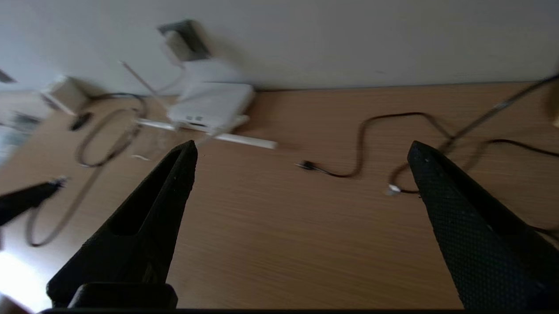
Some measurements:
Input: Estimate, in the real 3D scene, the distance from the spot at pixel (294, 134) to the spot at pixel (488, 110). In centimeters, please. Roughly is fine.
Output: My estimate is 32 centimeters.
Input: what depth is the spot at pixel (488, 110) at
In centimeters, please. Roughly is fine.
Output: The depth is 44 centimeters.
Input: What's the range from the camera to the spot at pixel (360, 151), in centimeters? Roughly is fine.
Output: The depth is 48 centimeters.
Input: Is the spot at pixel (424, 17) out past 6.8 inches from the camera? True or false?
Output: True.
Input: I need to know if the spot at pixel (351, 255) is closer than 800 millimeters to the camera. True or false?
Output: True.
